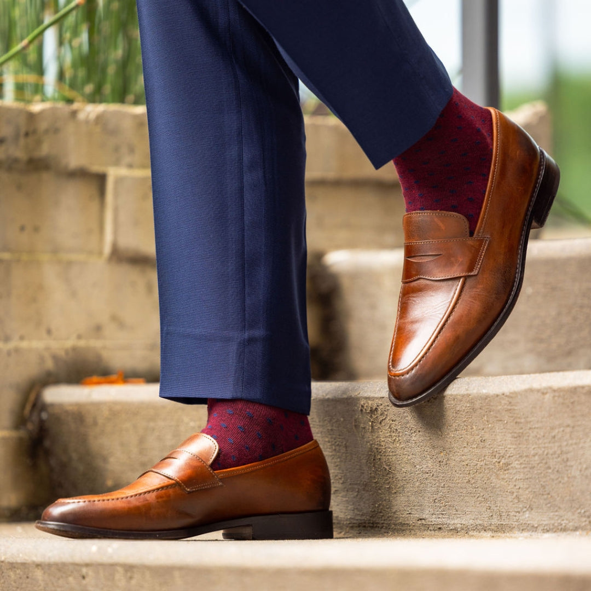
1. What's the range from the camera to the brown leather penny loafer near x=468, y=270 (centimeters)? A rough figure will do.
106 centimetres, roughly.
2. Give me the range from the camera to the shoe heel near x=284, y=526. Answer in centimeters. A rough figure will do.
Somewhere near 108 centimetres.
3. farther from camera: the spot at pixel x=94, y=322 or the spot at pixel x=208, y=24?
Probably the spot at pixel x=94, y=322.
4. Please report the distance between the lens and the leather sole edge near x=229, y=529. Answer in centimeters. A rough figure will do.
Depth: 109 centimetres.
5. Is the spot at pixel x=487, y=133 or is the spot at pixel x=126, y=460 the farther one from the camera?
the spot at pixel x=126, y=460
